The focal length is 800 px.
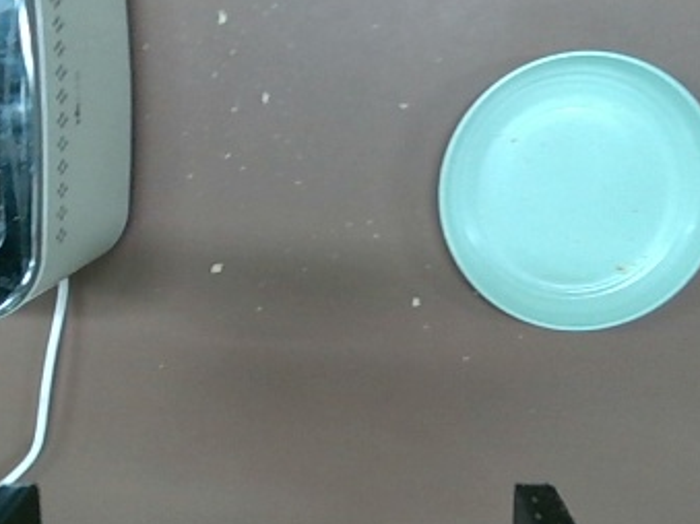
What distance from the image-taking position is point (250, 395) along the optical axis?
2.056 ft

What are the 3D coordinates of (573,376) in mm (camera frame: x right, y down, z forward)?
(168, 85, 616)

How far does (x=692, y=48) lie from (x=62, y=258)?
17.62 inches

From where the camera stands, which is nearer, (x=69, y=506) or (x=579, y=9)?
(x=579, y=9)

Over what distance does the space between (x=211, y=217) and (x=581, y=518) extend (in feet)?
1.211

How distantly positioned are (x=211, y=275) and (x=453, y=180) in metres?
0.194

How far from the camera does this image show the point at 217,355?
0.620 metres

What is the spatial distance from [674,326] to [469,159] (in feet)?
0.660

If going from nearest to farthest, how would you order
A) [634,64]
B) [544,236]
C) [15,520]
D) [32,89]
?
[15,520] < [32,89] < [634,64] < [544,236]

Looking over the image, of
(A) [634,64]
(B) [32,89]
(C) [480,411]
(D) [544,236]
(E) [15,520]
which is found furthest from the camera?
(C) [480,411]

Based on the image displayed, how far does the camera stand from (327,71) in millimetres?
569

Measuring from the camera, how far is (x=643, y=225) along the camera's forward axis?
0.581m

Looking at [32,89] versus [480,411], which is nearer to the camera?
[32,89]

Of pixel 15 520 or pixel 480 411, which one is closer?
pixel 15 520

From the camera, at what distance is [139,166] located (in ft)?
1.930

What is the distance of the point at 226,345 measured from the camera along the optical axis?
0.618 meters

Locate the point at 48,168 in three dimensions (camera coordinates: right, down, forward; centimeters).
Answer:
(-16.2, -5.1, 42.4)

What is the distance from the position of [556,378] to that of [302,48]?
0.311 meters

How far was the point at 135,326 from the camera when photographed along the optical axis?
61.7 centimetres

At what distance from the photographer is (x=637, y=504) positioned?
2.094ft

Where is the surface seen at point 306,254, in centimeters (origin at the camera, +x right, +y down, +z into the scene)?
(-3.3, -0.6, 60.1)

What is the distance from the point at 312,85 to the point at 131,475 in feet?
1.113

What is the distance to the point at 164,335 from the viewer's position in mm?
618
